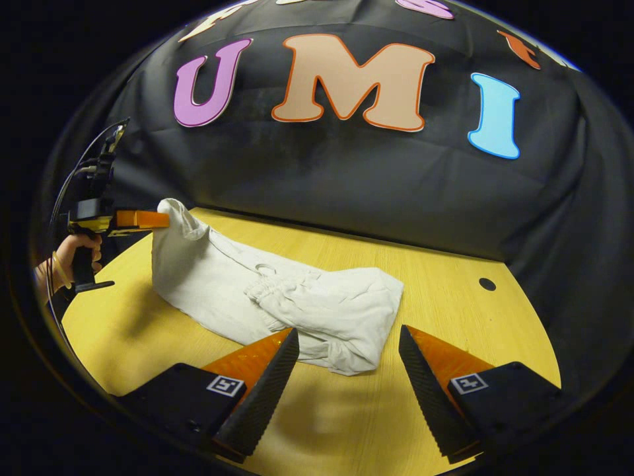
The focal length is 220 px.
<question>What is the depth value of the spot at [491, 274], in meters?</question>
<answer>0.450 m</answer>
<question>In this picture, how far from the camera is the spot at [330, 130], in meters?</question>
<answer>0.458 m</answer>
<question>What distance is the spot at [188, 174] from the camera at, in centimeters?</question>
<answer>61.4 cm</answer>
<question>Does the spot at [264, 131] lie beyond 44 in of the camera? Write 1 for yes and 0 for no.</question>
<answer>0</answer>
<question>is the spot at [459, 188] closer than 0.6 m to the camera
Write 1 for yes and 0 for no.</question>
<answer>1</answer>
